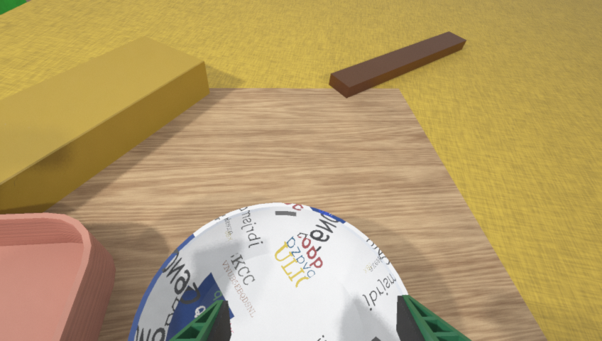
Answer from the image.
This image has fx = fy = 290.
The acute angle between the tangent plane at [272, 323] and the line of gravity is 90°.
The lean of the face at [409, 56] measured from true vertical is 90°.
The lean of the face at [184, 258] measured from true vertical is 10°.
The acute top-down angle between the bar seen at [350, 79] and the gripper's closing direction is 36°.
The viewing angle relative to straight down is 40°.
